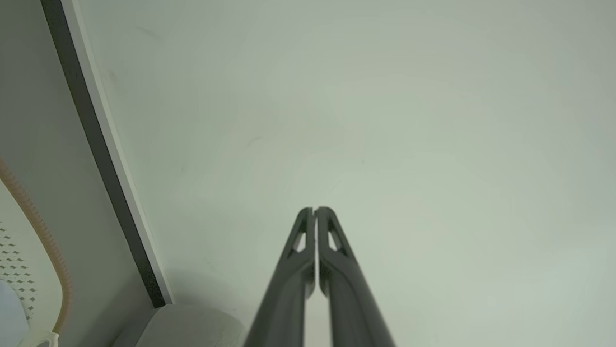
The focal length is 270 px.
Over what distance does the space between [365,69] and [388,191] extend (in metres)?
0.278

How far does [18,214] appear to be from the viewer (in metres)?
0.324

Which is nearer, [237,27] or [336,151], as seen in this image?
[237,27]

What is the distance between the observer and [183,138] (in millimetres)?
601

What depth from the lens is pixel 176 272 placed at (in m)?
0.770

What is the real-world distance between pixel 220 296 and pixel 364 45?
0.772 m

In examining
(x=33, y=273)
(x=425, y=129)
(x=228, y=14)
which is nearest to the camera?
(x=33, y=273)

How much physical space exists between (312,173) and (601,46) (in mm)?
618

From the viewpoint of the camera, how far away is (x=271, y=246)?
2.367ft

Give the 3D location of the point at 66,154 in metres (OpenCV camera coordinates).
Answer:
(-0.495, -0.040, 0.548)

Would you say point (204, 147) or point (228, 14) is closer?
point (228, 14)

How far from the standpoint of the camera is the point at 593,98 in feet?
1.786

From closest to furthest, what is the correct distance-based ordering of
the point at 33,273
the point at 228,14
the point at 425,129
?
the point at 33,273, the point at 228,14, the point at 425,129

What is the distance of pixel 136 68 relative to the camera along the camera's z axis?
1.786 ft

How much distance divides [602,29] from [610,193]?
402mm

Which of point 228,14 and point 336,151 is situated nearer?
point 228,14

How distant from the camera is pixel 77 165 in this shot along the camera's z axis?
572 millimetres

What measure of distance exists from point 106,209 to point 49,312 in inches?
13.04

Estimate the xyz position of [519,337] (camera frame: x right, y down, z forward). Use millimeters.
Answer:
(727, 561, 865)

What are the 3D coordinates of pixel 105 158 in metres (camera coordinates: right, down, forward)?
(-0.467, -0.035, 0.621)

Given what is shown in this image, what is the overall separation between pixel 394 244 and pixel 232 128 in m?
0.497

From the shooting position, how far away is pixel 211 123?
58.7 cm

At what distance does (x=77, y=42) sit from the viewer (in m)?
0.514
